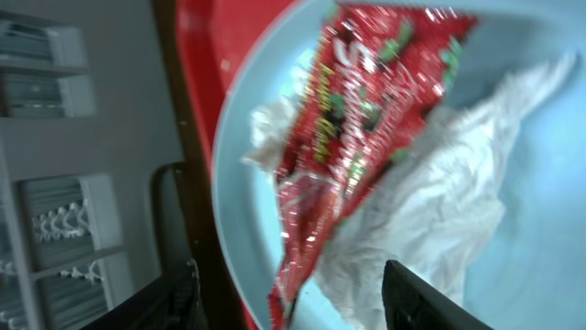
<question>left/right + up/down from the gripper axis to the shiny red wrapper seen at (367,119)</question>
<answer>right: 2.8 centimeters; up: 4.1 centimeters</answer>
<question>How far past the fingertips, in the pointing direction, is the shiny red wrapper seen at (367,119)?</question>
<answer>approx. 3.4 centimeters</answer>
